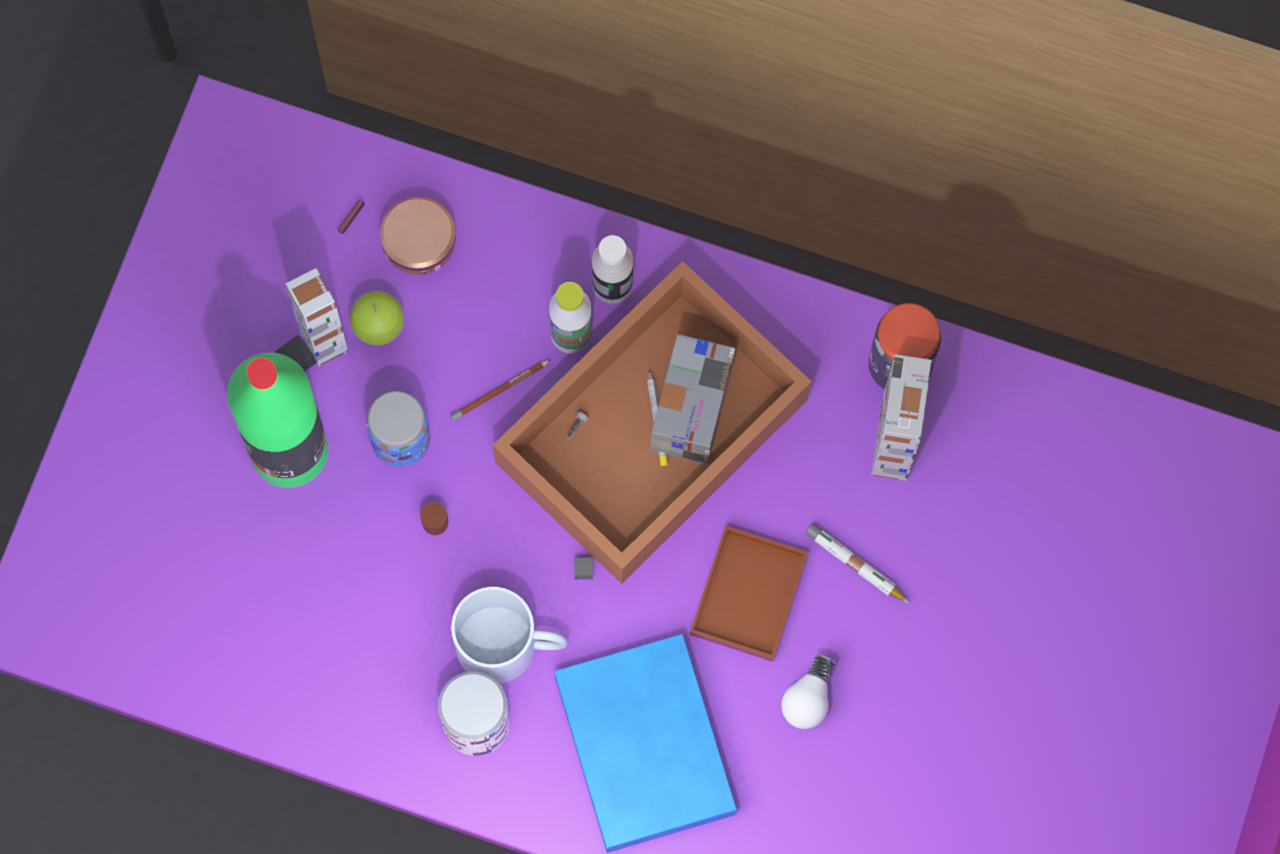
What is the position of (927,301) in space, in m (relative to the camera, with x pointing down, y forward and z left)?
(-0.173, 4.595, -0.396)

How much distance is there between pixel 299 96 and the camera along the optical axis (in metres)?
4.667

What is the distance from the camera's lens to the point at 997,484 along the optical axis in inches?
147.78

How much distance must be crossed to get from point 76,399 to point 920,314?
3.132ft

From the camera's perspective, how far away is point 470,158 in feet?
15.238

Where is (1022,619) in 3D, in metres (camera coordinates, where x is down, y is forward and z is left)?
(0.214, 3.713, -0.425)

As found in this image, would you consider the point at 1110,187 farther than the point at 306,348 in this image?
Yes

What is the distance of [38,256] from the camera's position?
4601 mm

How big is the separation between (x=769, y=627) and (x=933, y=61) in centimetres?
68.6

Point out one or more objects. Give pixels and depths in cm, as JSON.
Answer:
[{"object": "can", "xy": [418, 236], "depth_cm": 378.9}, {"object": "bulb", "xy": [809, 695], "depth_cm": 363.7}]

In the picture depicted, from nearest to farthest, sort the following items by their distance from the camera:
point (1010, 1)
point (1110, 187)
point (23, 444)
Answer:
point (1010, 1)
point (1110, 187)
point (23, 444)

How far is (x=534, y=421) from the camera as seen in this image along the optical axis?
3.695 m

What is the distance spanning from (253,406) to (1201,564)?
1.073m

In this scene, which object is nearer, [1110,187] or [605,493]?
[605,493]

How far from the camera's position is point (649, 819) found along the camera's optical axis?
3609 millimetres

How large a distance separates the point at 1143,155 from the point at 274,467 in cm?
107.7

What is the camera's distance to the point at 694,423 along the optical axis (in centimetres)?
368.4

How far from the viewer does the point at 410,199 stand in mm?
3802
